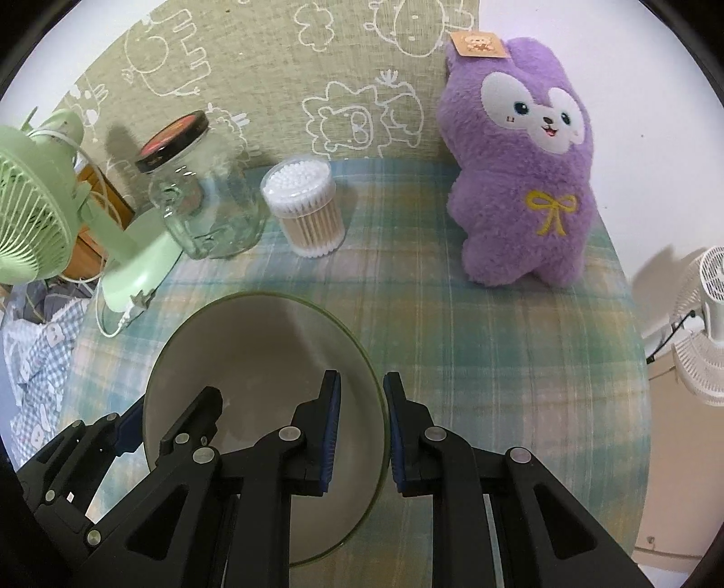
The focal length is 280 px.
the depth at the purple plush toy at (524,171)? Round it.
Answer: Looks like 0.14 m.
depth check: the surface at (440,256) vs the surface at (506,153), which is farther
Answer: Looks like the surface at (440,256).
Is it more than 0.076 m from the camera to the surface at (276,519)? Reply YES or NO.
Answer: NO
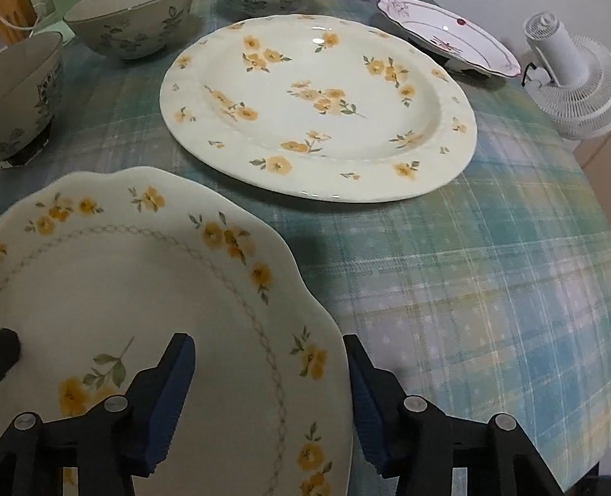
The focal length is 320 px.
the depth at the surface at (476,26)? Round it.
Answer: Looks like 0.30 m.
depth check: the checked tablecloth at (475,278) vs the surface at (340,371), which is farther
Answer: Looks like the checked tablecloth at (475,278).
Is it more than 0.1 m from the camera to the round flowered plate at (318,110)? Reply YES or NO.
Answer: YES
